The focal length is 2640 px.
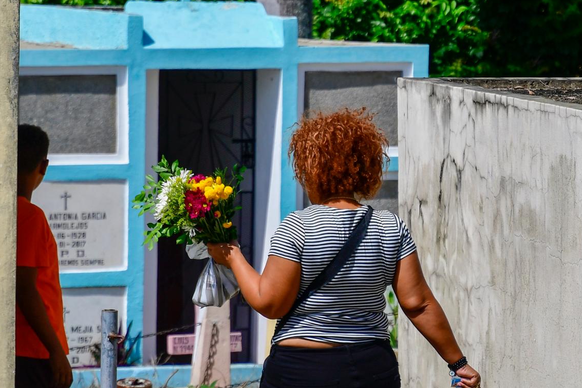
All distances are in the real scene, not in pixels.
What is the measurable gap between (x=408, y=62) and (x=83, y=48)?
2391 mm

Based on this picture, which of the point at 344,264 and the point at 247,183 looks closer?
the point at 344,264

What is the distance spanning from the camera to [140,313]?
17.5 m

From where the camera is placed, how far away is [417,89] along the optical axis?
36.7 feet

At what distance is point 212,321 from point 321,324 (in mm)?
9482

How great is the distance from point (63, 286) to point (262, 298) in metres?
9.17

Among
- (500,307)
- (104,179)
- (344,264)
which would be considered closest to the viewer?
(344,264)

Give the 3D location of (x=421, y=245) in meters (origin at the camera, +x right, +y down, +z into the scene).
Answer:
(0.55, 0.22, 11.16)

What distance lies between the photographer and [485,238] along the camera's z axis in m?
9.82

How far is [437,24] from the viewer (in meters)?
23.4

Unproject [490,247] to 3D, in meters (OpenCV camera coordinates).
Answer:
(0.73, 0.20, 9.73)

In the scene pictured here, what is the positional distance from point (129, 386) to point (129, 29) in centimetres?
251

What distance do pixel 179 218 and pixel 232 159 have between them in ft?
34.4

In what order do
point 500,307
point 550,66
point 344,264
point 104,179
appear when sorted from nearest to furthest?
point 344,264, point 500,307, point 104,179, point 550,66

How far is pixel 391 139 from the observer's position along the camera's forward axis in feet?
60.2

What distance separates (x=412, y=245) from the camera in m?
8.18

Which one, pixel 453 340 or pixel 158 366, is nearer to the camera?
pixel 453 340

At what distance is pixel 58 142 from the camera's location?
1689cm

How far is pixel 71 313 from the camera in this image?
17216 mm

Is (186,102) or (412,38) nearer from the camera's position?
(186,102)

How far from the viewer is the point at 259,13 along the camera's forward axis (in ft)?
60.0

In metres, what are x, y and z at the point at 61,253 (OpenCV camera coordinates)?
(-1.49, 0.39, 17.11)

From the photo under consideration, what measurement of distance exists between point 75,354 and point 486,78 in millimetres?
6577
